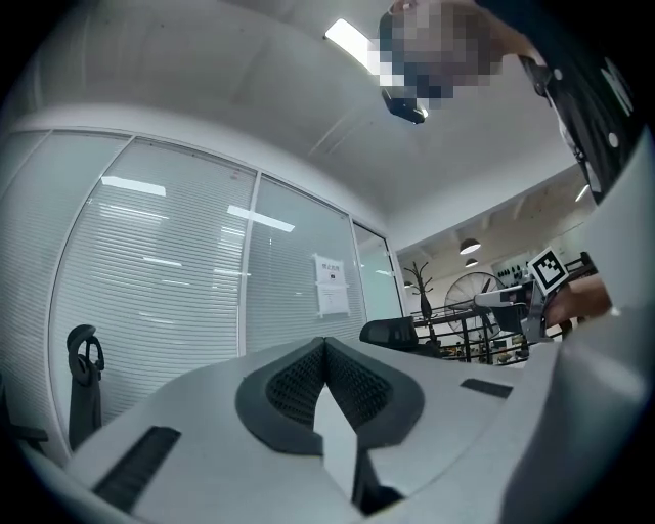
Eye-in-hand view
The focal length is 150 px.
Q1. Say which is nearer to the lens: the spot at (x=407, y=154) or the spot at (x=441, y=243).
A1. spot at (x=407, y=154)

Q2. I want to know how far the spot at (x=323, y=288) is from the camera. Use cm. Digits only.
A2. 116.4

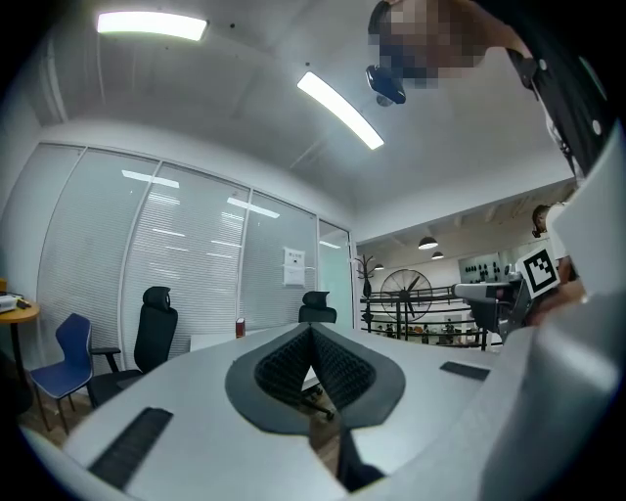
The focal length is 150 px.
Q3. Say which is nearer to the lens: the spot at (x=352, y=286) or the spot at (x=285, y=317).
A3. spot at (x=285, y=317)

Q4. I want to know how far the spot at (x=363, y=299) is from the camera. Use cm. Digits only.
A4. 255.9

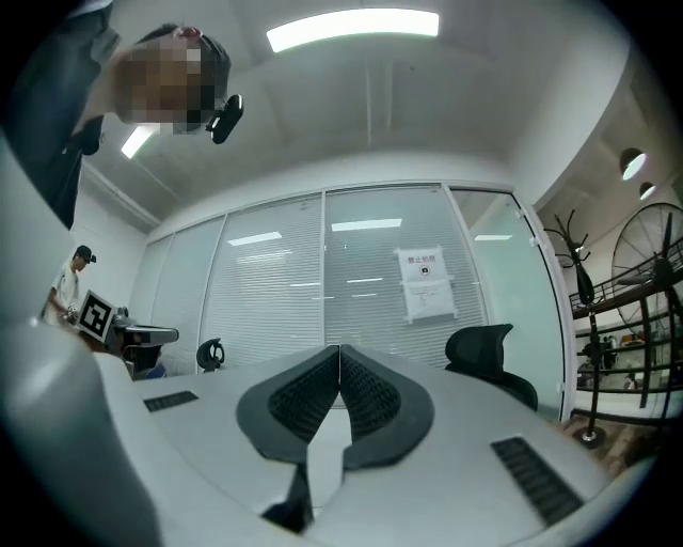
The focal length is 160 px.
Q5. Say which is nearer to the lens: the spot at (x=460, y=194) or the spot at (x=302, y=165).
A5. spot at (x=460, y=194)

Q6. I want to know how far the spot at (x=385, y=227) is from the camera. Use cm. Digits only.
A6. 114.3

